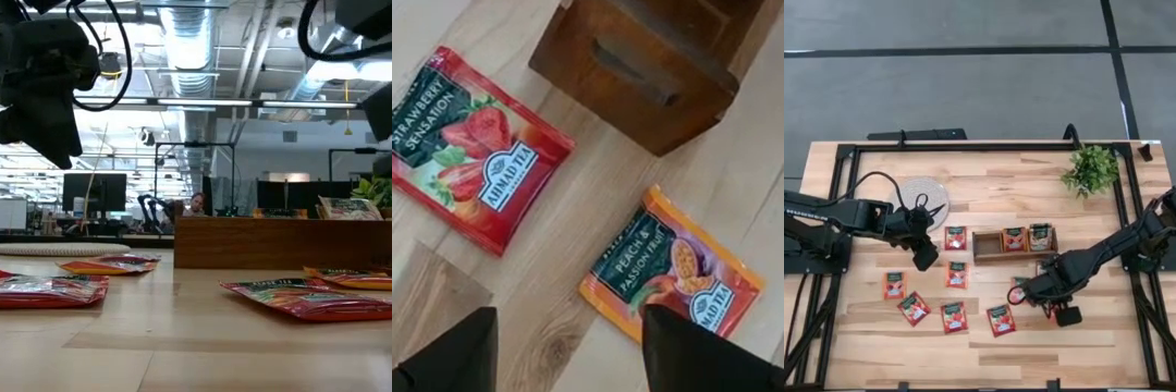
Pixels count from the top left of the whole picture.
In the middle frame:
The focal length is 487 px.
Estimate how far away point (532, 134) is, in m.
0.219
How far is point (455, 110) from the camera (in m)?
0.212
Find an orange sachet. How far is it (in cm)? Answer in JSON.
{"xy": [673, 271], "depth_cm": 22.8}
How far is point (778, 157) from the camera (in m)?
0.256
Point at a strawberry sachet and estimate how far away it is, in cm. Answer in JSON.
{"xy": [464, 148], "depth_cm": 21.0}
